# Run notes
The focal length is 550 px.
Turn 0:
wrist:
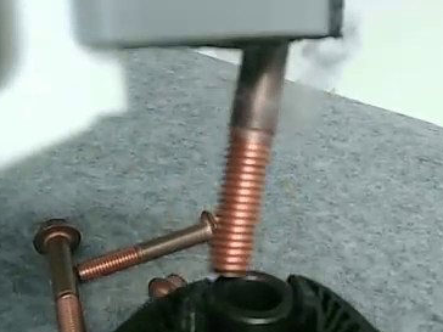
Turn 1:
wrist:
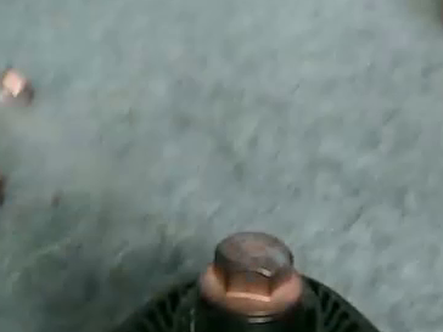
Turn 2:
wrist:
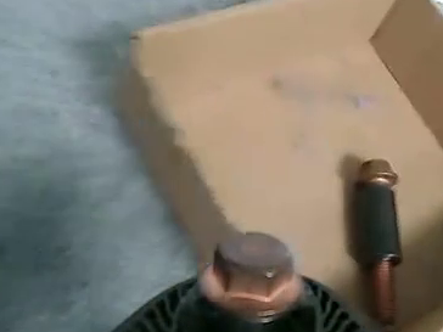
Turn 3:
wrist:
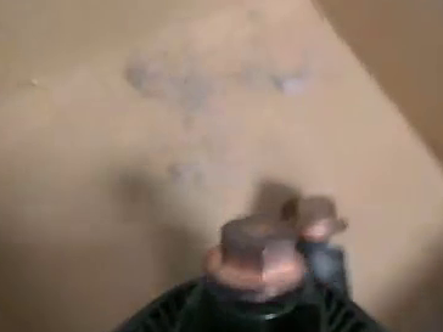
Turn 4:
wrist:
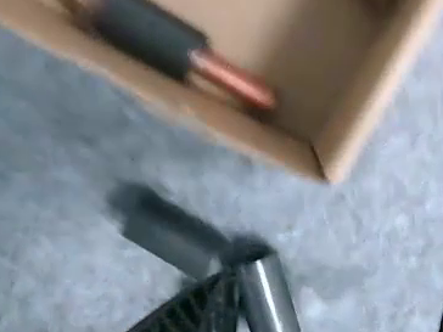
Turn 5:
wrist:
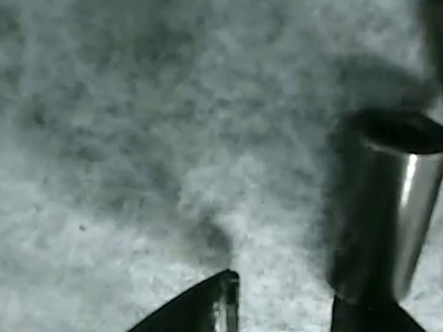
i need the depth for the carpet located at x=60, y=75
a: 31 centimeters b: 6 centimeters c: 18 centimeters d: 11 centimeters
d: 11 centimeters
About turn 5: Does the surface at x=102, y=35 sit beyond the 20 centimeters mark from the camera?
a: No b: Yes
a: No
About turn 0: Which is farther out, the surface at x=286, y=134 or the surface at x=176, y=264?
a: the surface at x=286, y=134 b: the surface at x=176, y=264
a: the surface at x=286, y=134
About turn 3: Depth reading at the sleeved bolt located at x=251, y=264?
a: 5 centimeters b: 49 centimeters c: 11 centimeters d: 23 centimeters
c: 11 centimeters
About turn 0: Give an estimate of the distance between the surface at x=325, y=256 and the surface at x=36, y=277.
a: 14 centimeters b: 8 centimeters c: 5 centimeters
a: 14 centimeters
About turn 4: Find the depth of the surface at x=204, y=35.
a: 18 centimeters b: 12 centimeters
a: 18 centimeters
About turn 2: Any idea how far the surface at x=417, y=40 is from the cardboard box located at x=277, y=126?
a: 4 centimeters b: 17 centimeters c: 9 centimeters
c: 9 centimeters
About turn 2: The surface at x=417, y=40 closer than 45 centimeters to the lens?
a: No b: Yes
b: Yes
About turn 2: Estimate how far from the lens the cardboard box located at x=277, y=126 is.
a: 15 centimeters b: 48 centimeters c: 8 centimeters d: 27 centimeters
d: 27 centimeters
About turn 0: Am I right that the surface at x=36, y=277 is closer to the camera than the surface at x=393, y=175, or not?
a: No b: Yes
b: Yes
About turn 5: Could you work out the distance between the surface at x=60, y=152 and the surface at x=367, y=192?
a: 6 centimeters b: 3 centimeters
a: 6 centimeters
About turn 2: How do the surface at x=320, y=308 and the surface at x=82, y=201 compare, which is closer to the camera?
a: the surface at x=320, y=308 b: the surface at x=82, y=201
a: the surface at x=320, y=308
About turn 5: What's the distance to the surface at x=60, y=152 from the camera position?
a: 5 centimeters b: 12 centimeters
b: 12 centimeters
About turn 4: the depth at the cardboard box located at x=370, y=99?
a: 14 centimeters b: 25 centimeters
a: 14 centimeters
